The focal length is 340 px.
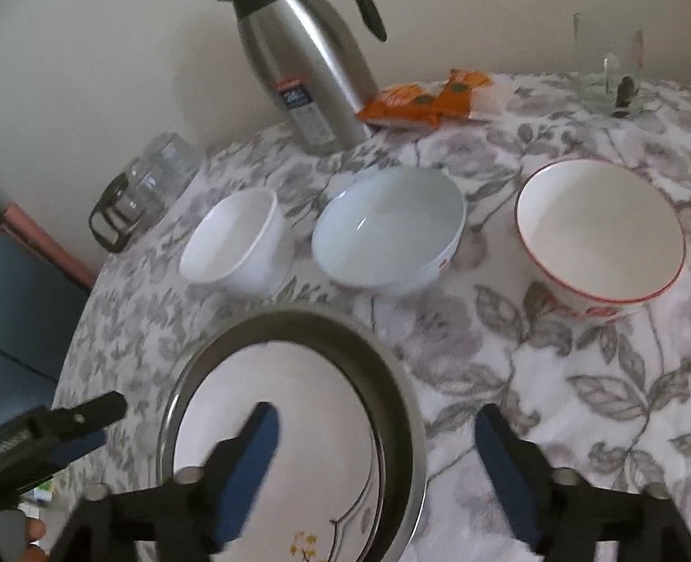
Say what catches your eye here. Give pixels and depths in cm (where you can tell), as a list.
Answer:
- red-rimmed bowl (601,236): 21.2 cm
- pale blue bowl (389,236): 27.9 cm
- steel thermos jug (306,57): 32.2 cm
- steel rimmed plate (401,403): 18.4 cm
- small white bowl (239,241): 36.9 cm
- glass mug (613,62)

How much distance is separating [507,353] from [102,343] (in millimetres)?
573

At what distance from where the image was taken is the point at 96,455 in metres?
0.33

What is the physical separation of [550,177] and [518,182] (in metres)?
0.08

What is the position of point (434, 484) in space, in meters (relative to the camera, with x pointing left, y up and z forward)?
(-0.053, -0.124, 0.178)

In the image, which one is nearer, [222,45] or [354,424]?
[354,424]

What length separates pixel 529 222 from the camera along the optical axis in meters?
0.20

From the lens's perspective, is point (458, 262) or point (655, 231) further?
point (458, 262)

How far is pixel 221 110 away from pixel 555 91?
0.57 m

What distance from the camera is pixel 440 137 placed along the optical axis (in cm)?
35.3

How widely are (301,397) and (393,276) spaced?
0.12 m

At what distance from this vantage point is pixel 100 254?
119.9 cm

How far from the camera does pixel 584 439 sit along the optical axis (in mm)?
150

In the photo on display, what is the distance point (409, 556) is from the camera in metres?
0.16

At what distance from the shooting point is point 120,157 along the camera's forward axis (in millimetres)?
711

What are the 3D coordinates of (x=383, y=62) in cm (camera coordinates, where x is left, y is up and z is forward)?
(-5.2, 34.4, 45.7)

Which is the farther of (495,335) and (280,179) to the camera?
(280,179)

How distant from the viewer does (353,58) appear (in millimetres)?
344
